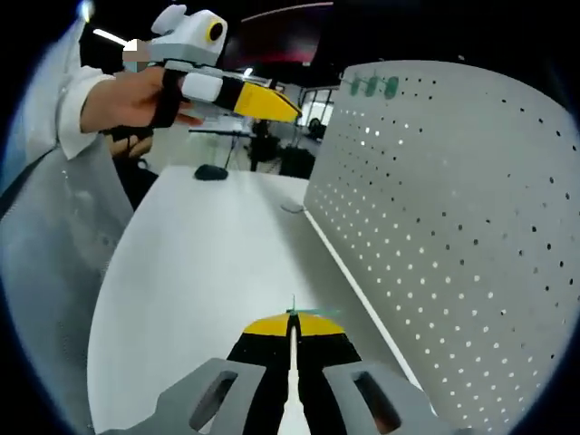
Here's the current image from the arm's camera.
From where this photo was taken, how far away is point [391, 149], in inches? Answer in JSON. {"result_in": 9.2}
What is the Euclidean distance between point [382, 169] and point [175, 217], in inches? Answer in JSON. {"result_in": 14.2}
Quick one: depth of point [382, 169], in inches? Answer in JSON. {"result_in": 9.8}
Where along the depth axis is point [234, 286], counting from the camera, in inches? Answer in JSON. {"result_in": 9.2}
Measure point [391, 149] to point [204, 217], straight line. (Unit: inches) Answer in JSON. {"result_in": 13.4}
